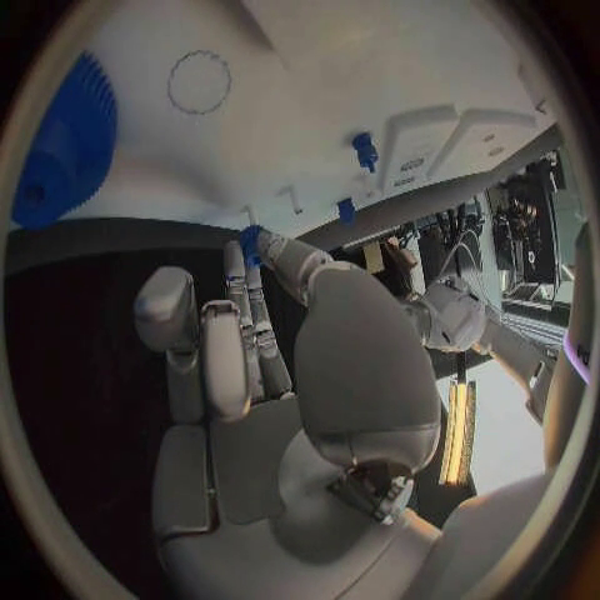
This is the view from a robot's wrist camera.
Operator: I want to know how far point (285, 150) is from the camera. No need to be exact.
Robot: About 9 centimetres
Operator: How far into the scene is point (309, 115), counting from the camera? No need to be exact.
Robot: About 7 centimetres
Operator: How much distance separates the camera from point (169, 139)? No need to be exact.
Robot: About 5 centimetres
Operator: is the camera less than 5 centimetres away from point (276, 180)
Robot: No
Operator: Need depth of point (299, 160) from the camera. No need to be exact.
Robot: About 11 centimetres
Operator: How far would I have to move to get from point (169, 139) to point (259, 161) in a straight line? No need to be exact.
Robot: About 6 centimetres
